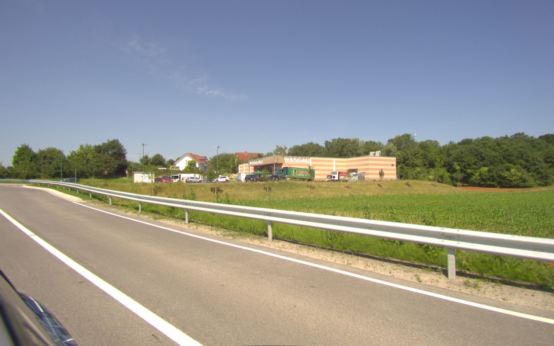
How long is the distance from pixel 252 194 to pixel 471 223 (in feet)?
120

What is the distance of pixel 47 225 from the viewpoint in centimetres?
842

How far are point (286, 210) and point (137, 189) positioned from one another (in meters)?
26.6

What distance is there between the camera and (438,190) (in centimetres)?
7443

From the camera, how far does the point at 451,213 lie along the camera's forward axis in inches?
1059

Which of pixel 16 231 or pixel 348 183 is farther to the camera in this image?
pixel 348 183

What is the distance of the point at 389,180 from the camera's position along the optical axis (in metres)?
79.5

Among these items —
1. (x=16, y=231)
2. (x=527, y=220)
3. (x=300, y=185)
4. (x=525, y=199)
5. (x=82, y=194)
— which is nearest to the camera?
(x=16, y=231)

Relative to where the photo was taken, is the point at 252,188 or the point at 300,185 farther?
the point at 300,185

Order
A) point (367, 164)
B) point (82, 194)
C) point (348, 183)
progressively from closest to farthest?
point (82, 194), point (348, 183), point (367, 164)

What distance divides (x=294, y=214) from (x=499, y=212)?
765 inches

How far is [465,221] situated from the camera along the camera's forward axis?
2140 centimetres

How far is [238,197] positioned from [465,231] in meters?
37.0

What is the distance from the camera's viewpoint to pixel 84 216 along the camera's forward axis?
35.3ft

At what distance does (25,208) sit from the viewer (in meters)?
12.7

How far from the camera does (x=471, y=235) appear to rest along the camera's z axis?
18.4 m

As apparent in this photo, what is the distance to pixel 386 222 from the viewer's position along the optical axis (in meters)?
22.7

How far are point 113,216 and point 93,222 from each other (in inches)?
67.4

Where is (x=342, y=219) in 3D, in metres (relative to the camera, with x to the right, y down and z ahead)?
(6.39, 4.21, 26.24)

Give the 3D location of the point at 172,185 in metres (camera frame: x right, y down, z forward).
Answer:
(-16.93, 2.25, 48.88)

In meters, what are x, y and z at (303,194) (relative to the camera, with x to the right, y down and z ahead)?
(6.14, 4.33, 56.63)

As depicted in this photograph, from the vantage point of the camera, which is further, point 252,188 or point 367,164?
point 367,164

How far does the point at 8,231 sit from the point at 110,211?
5.44m
